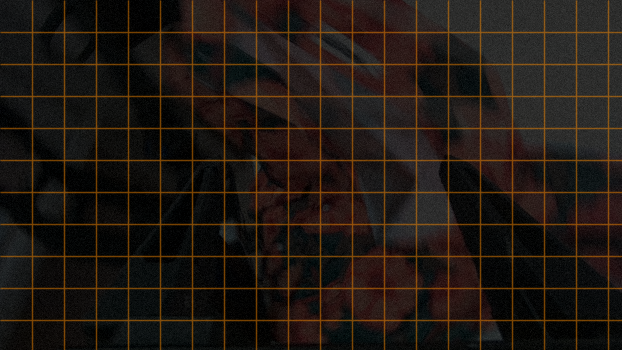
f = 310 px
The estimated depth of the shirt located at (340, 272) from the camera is 44.6 cm.
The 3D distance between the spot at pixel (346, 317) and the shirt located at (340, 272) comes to 6.2 cm.
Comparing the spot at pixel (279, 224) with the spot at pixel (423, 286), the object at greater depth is the spot at pixel (279, 224).
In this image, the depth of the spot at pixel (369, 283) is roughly 41.1 cm.
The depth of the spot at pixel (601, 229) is 28.6 cm.
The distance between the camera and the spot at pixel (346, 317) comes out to 40.6 cm.
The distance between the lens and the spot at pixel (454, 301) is 33.6 cm.
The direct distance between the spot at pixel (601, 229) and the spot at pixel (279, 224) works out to 44.1 cm.
